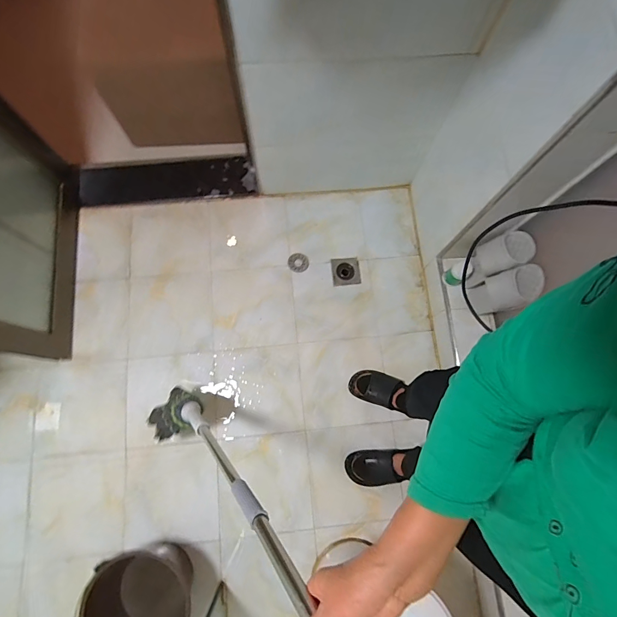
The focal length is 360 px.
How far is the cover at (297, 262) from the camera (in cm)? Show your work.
Endpoints: (287, 263), (309, 263)
True size ≈ 8.4 cm
Size in the image = 309 − 287 = 22 px
Depth = focal length × true size ÷ size in the image = 360 × 8.4 ÷ 22 = 137.5 cm
